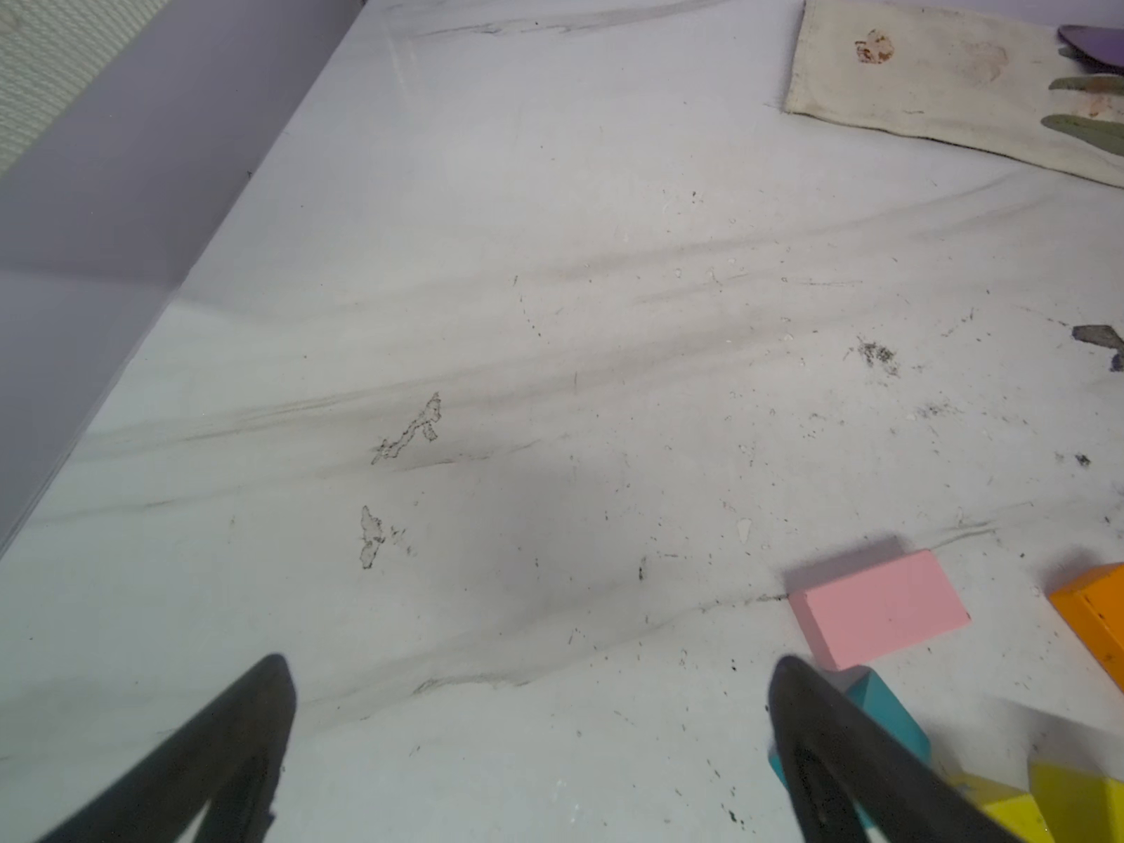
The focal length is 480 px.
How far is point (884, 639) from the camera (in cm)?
19.0
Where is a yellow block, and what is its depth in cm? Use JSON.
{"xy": [1094, 809], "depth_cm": 15.9}
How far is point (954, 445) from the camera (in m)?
0.24
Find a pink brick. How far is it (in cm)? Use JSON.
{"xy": [879, 610], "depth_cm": 19.4}
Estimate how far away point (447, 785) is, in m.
0.19
